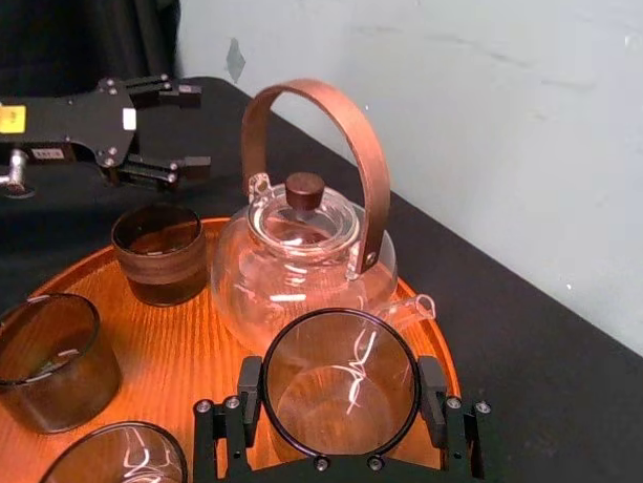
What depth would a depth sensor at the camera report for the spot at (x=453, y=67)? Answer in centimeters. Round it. 39
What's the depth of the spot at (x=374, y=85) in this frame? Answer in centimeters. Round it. 48
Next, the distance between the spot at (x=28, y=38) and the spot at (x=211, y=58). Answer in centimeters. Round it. 36
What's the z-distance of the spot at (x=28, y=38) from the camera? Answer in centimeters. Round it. 82
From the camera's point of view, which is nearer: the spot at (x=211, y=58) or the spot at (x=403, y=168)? spot at (x=403, y=168)
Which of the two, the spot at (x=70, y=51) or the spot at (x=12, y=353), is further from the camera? spot at (x=70, y=51)
